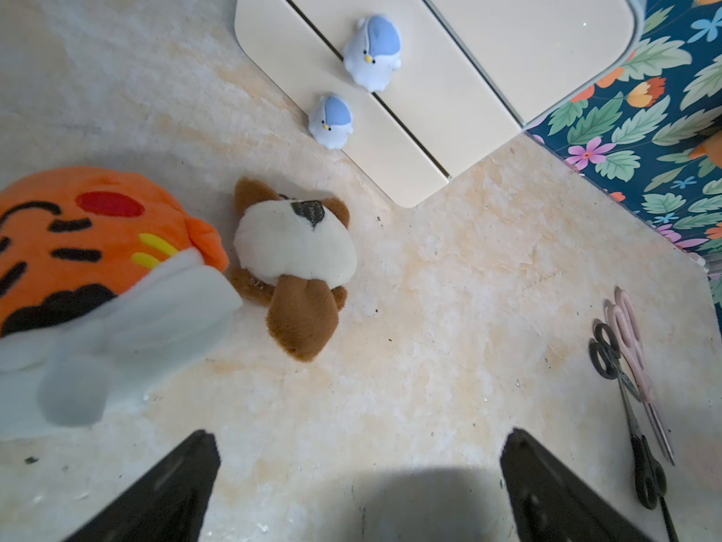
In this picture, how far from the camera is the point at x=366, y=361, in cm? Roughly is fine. around 21 cm
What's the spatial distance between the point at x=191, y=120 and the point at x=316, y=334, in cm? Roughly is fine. around 15 cm
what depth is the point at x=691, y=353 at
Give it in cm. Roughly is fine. around 49 cm
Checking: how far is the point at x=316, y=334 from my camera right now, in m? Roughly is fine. around 0.16 m
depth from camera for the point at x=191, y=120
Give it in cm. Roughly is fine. around 20 cm
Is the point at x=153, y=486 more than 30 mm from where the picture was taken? yes
